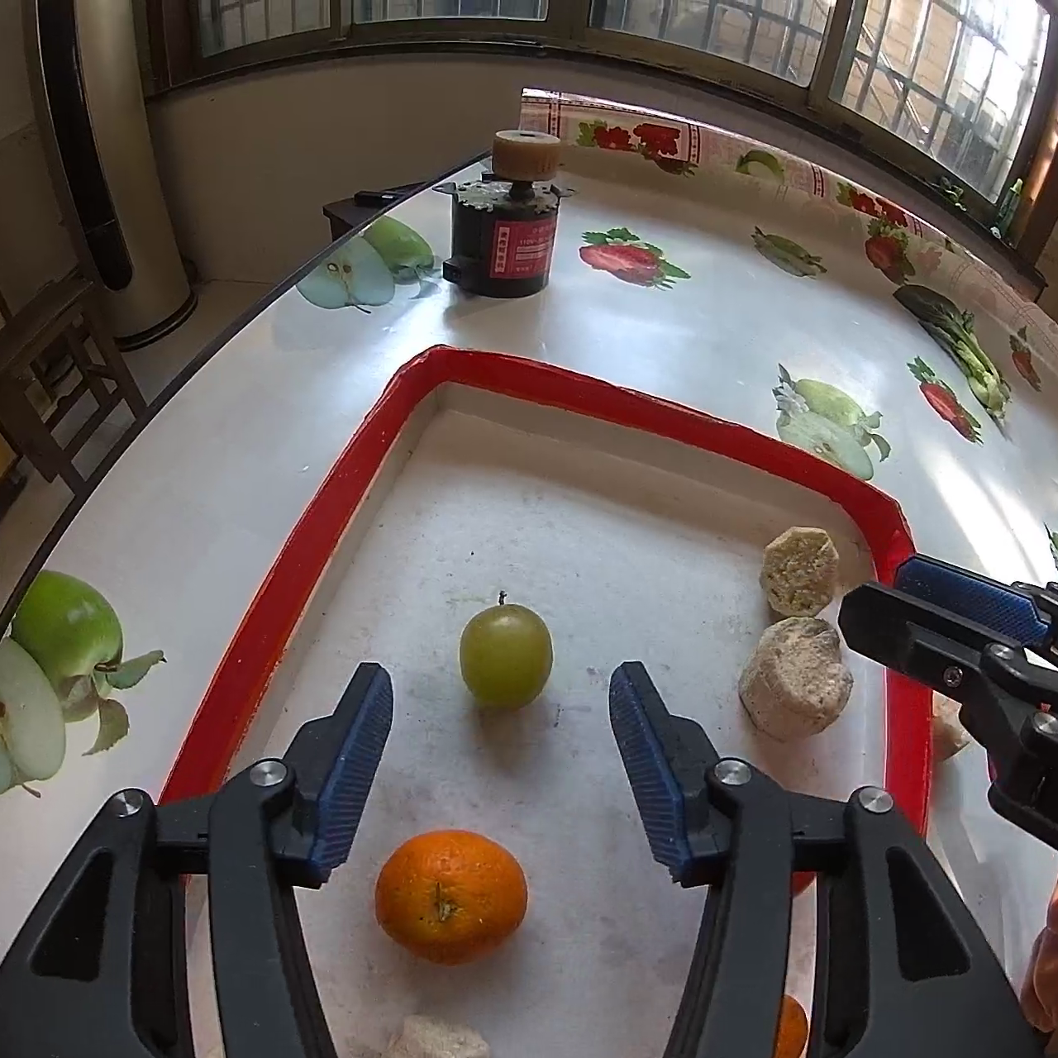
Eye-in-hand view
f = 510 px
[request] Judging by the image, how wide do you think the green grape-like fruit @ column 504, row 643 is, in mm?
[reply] 24 mm
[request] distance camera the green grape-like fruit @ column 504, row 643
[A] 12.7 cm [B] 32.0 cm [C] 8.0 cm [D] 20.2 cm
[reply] [A] 12.7 cm
